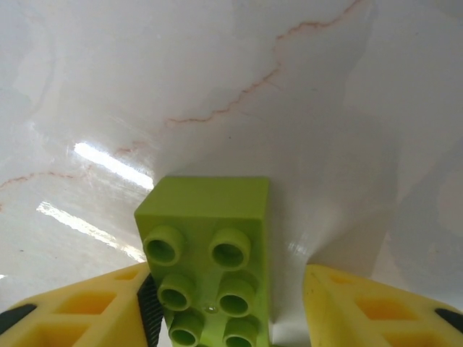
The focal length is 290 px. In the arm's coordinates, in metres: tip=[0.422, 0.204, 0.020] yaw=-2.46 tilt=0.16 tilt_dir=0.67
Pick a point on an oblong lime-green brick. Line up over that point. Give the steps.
Oblong lime-green brick: pixel (206, 246)
Where the gripper would land: (234, 275)
Offset right in the image ≈ -0.004 m
Offset up in the image ≈ 0.025 m
Image right, in the arm's axes = (cos(yaw), sin(yaw)) = (cos(-2.46), sin(-2.46)) = (-0.777, -0.630)
Image up, in the arm's axes = (-sin(yaw), cos(yaw)) = (0.630, -0.777)
Move = offset right * image right + offset up * image up = -0.004 * (-0.777, -0.630) + 0.025 * (0.630, -0.777) = (0.019, -0.017) m
New position = tip + move = (0.422, 0.204) + (0.019, -0.017) = (0.441, 0.187) m
Distance to move = sqrt(0.019^2 + (-0.017)^2) = 0.025 m
Lined up to begin with (within 0.02 m)? 0.025 >= 0.02, so no
